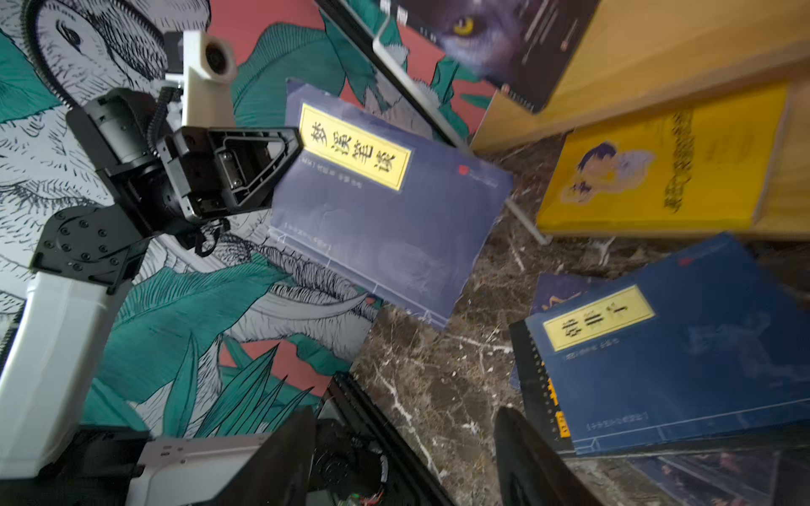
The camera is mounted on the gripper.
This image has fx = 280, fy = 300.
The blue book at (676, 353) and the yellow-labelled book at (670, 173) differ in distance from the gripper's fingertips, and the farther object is the yellow-labelled book.
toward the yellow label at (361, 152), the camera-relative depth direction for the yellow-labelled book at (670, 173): closer
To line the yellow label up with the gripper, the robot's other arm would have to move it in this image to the right.
